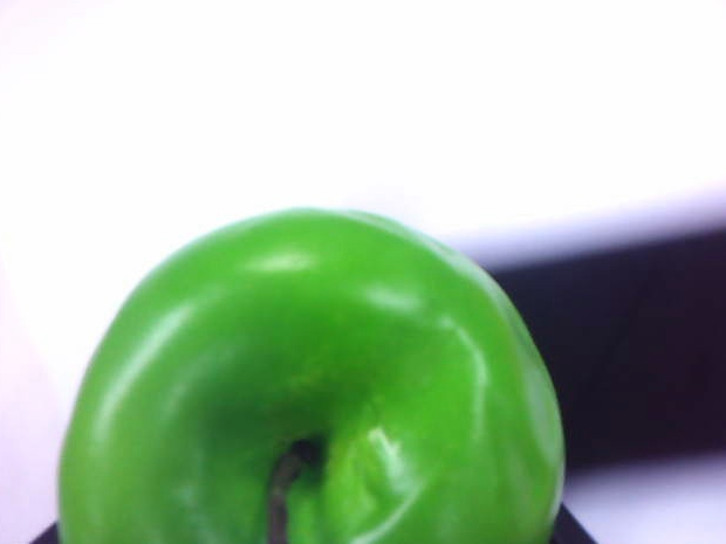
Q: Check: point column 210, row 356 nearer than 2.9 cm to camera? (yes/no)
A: no
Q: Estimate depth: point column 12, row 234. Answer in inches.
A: about 11.2 in
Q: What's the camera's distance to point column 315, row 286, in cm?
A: about 7.4 cm
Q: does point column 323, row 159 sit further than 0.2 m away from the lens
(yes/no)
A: yes
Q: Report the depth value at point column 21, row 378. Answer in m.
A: about 0.248 m
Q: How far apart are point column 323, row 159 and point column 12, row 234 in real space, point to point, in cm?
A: about 17.2 cm
